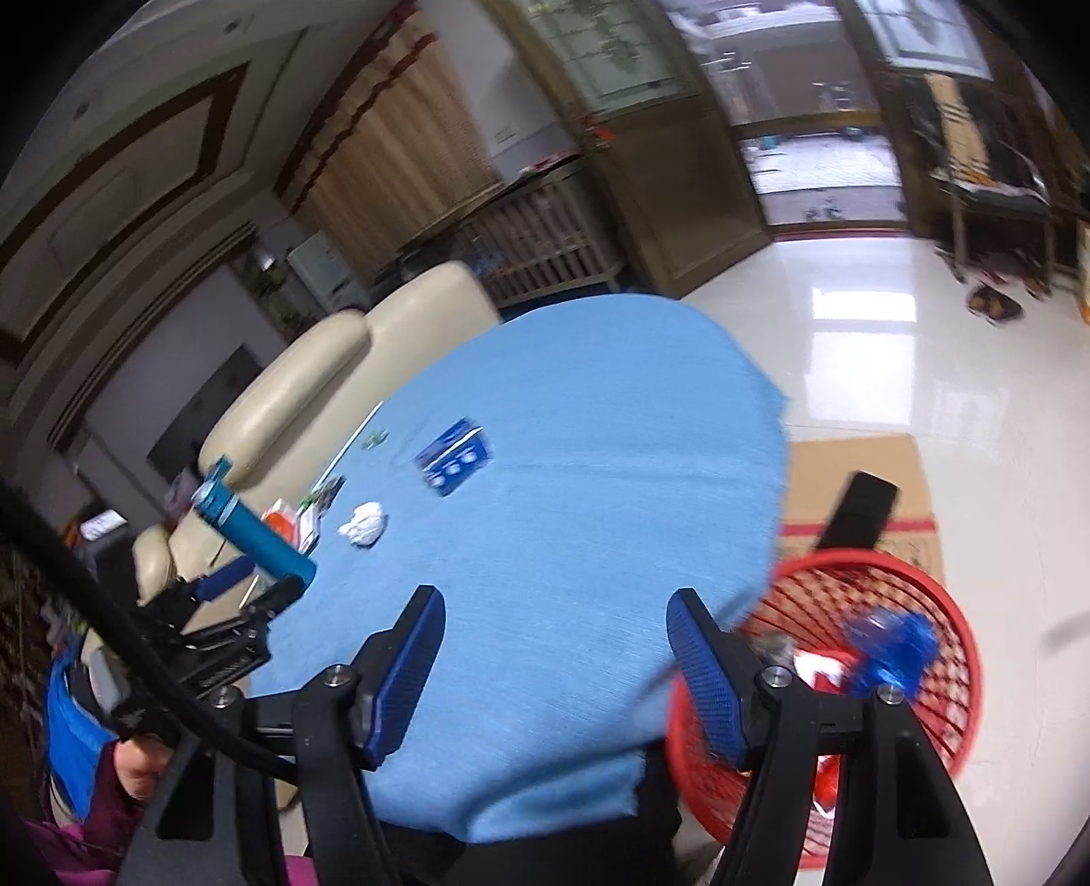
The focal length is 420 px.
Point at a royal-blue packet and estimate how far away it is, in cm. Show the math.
Position in the image: (454, 459)
Endpoints: (424, 481), (483, 432)
Size in the image = √((483 - 424)² + (481 - 432)²) = 77 px
Actual size ≈ 9.5 cm
Distance from the camera = focal length × actual size / size in the image = 420 × 9.5 / 77 = 51.8 cm
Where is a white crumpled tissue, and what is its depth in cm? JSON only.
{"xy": [364, 523], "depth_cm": 50.6}
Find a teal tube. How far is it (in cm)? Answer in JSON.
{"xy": [255, 528], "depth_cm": 49.0}
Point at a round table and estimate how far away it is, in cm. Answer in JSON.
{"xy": [580, 517], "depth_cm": 38.3}
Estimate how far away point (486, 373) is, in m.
0.740
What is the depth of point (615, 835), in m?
0.230
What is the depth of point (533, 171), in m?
1.740
